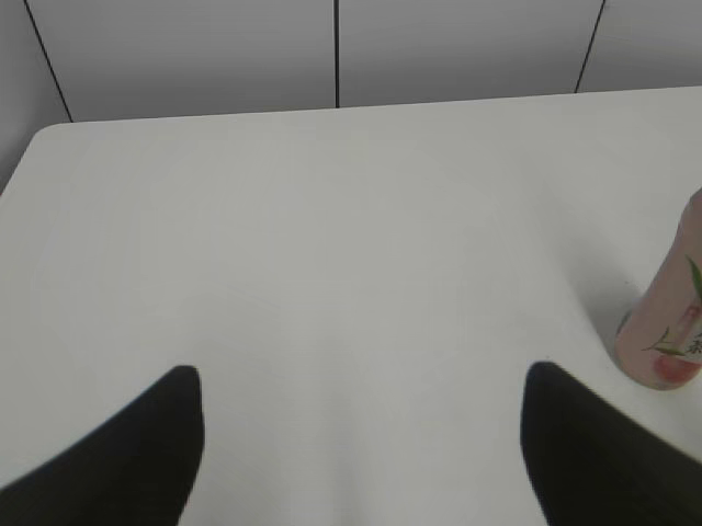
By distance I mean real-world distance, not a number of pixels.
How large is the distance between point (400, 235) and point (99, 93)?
1.716 feet

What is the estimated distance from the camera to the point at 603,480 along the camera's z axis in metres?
0.085

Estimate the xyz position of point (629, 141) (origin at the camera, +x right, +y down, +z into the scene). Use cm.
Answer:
(34.1, -12.7, 66.8)

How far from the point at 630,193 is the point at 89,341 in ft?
1.828

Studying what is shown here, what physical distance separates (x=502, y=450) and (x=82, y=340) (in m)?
0.340

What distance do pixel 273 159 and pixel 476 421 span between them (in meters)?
0.380

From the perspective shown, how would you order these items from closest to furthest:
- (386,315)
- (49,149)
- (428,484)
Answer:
(428,484) → (386,315) → (49,149)

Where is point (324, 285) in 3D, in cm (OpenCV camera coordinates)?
(-2.4, 3.7, 49.1)

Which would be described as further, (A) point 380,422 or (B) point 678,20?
(B) point 678,20

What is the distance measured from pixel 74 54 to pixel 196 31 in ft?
0.578

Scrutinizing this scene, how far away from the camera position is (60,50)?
0.745 meters

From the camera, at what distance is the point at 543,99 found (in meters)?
0.742

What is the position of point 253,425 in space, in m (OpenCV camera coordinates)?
(-0.070, 0.131, 0.392)

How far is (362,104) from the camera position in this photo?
804 millimetres

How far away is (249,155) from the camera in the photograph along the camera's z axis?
64.1 centimetres

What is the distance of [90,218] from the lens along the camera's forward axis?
0.559m

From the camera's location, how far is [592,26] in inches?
29.95

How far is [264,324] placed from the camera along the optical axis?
1.502 ft

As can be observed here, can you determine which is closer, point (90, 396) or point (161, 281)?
point (90, 396)

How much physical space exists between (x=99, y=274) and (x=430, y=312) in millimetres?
305

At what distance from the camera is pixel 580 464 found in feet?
0.300

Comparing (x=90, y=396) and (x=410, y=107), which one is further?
(x=410, y=107)

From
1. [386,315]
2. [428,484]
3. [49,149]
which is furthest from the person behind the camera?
[49,149]
